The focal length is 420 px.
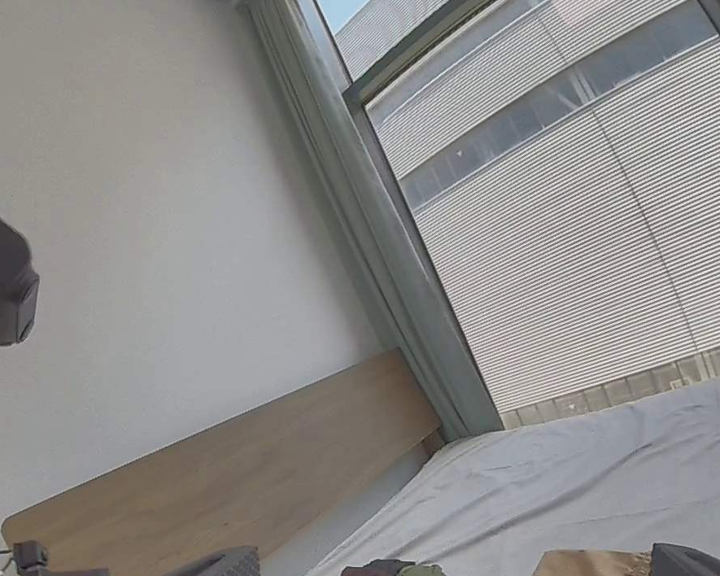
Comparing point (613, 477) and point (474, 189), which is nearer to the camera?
point (613, 477)

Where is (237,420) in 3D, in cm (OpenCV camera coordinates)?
(-37.6, 38.3, 122.7)

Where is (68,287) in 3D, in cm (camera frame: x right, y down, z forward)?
(-84.5, -1.9, 113.7)

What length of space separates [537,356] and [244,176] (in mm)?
1376

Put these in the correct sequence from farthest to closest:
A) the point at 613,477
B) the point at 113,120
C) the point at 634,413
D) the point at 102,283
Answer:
the point at 113,120 > the point at 102,283 > the point at 634,413 > the point at 613,477

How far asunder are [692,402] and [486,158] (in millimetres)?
1147

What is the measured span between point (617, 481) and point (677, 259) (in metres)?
0.807

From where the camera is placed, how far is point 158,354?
1.221 m

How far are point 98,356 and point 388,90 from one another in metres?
1.558

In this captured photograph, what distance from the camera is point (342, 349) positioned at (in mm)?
1683

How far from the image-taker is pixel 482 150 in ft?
5.199

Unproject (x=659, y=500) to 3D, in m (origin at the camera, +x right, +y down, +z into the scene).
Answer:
(0.555, 0.400, 0.602)

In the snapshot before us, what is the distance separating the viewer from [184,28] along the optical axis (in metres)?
1.858

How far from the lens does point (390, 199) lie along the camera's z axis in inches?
68.60

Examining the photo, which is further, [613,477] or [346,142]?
[346,142]

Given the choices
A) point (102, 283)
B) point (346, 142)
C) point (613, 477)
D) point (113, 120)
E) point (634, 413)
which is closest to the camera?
point (613, 477)

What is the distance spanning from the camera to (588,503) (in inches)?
28.92

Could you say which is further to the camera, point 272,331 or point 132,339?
point 272,331

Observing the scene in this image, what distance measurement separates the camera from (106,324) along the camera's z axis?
3.815 feet

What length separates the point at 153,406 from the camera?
113.6cm

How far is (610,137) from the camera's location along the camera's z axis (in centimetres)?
124.7

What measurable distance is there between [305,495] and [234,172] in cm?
124.5

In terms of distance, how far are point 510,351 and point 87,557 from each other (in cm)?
151.1
